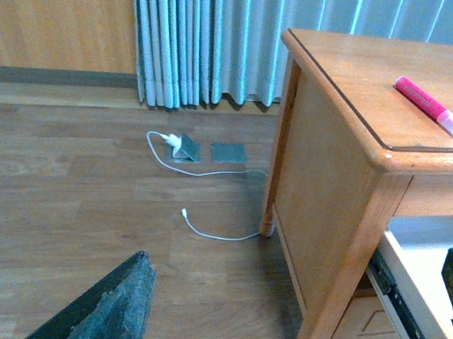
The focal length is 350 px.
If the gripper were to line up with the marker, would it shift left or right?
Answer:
The marker? right.
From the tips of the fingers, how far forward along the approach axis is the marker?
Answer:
302 millimetres in the pointing direction.
